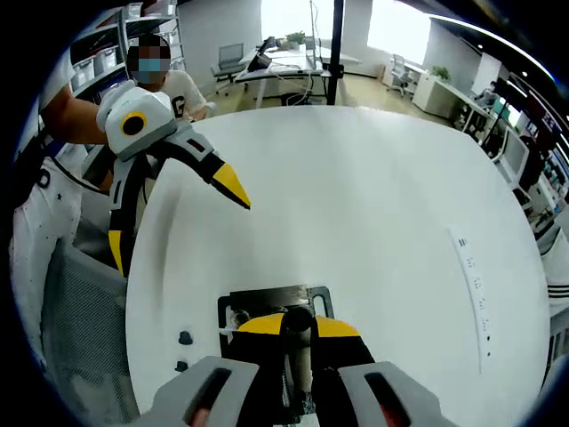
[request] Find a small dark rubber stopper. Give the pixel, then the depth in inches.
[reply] column 297, row 322, 4.4 inches
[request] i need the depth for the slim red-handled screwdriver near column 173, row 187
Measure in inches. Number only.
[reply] not in frame
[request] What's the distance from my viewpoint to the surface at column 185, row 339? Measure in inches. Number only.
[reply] 6.9
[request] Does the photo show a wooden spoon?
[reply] no
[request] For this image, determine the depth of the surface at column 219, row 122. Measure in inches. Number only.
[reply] 17.7
